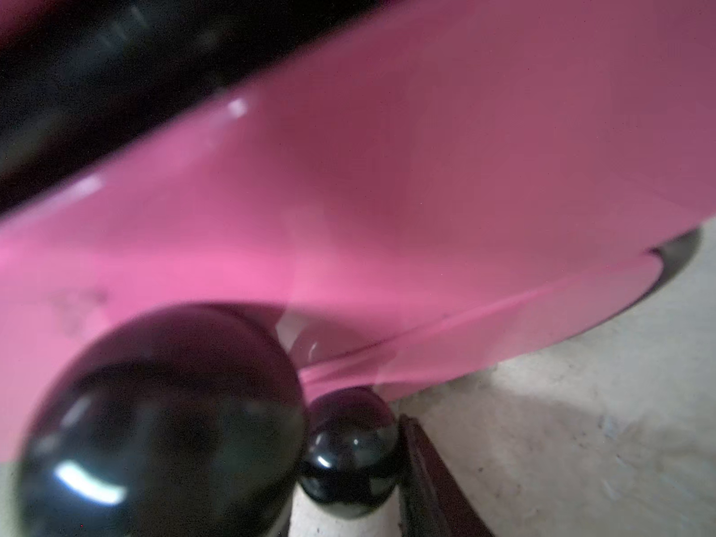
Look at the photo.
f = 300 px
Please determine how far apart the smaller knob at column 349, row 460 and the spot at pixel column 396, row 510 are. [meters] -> 0.044
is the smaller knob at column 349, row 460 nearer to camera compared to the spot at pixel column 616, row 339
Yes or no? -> yes
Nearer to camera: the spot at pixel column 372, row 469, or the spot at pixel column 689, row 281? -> spot at pixel column 372, row 469
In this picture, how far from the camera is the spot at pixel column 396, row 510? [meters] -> 0.105
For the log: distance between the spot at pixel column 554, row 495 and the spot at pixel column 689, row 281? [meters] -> 0.083
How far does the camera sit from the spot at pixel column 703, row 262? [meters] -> 0.110
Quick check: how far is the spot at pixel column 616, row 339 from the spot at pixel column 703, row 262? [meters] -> 0.040
